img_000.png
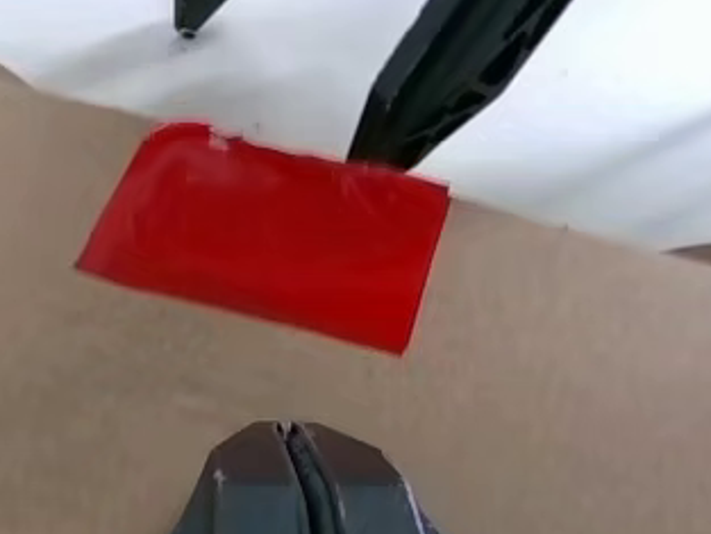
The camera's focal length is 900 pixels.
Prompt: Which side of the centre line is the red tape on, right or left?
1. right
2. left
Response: 2.

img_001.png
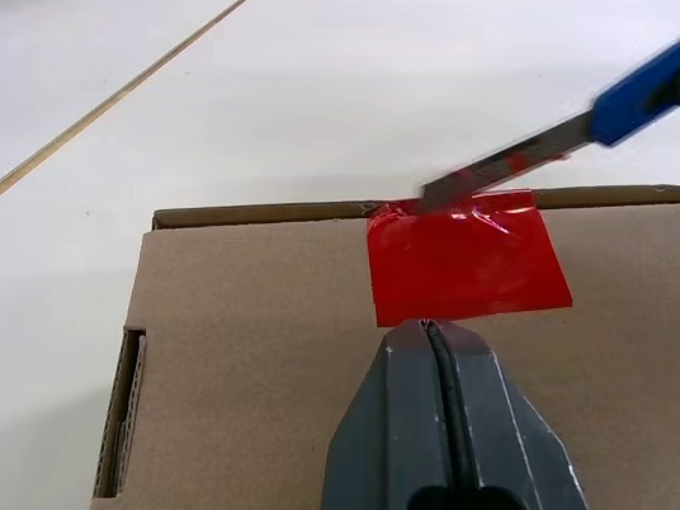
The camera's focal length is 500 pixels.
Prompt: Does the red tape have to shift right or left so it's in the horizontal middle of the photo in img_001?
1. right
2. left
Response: 2.

